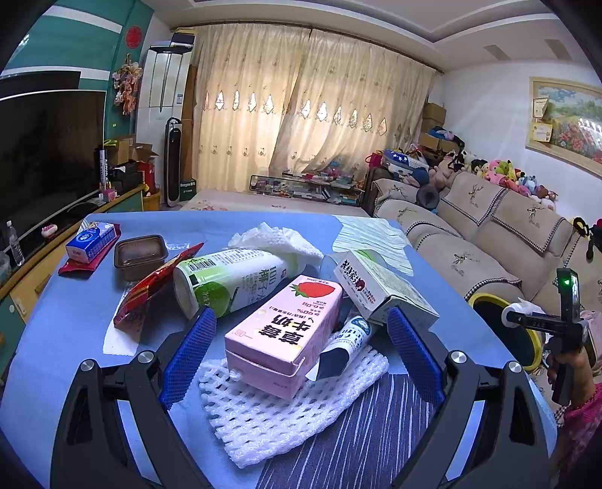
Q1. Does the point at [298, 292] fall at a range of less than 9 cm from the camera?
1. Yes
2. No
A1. 2. No

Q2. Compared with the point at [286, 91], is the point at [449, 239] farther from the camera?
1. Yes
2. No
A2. 2. No

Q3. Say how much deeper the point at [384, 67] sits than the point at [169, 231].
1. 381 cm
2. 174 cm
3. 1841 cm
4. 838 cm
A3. 2. 174 cm

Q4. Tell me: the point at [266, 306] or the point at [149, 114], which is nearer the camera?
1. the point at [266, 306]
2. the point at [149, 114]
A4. 1. the point at [266, 306]

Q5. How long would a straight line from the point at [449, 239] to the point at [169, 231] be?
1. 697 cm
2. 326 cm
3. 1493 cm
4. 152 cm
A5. 4. 152 cm

